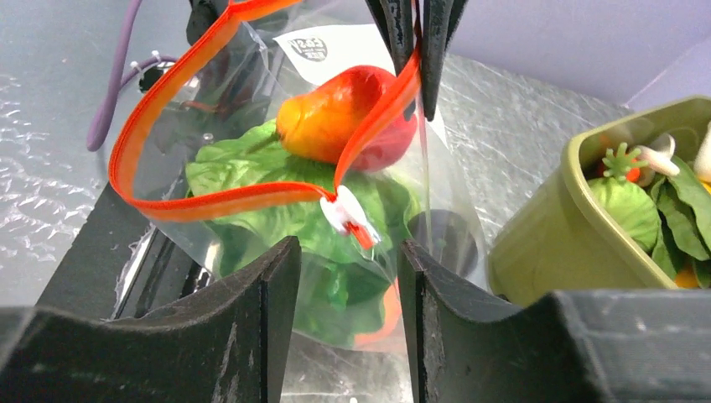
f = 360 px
Say whether the spot at [635, 25] is located less than 27 centimeters from the camera that shot this.
1: No
2: Yes
=> 1
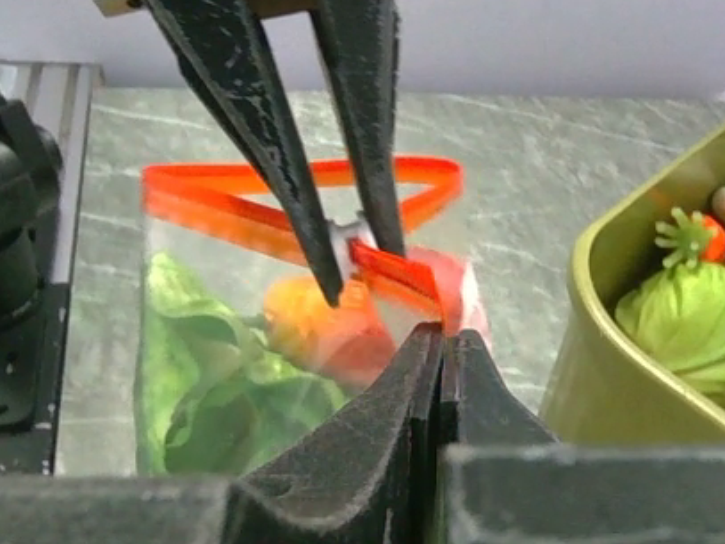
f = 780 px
Say whether the spot at [116, 325] is located less than 30 centimeters from the camera that shot this.
1: No
2: Yes
=> 1
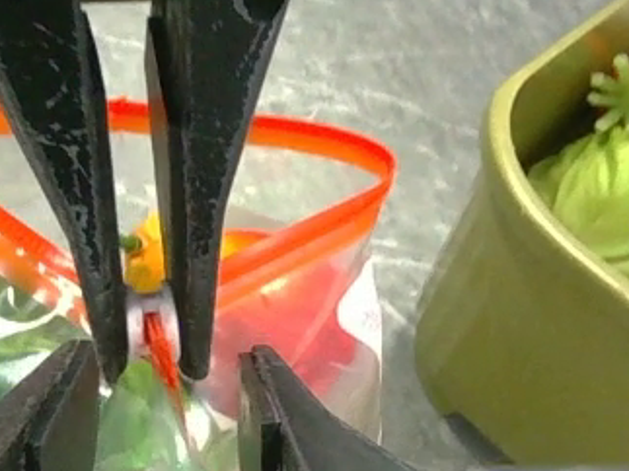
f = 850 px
Say whether the spot at [24, 409] is located less than 20 centimeters from the camera that shot this.
1: No
2: Yes
=> 2
